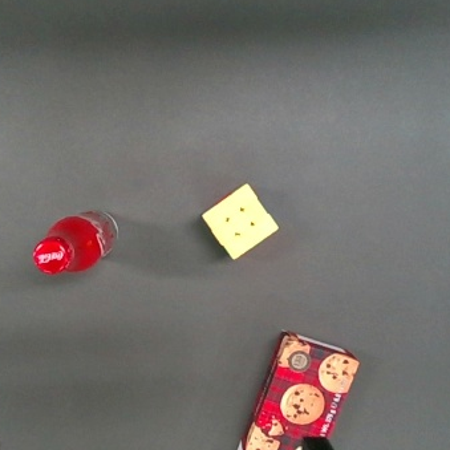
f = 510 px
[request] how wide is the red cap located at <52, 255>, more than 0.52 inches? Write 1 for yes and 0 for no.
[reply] 1
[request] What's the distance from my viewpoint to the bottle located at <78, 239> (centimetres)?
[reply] 42.7 centimetres
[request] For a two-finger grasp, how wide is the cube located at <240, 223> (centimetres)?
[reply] 5.5 centimetres
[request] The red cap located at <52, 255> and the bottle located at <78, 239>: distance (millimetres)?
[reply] 39 millimetres
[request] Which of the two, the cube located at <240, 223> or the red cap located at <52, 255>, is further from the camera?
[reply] the cube
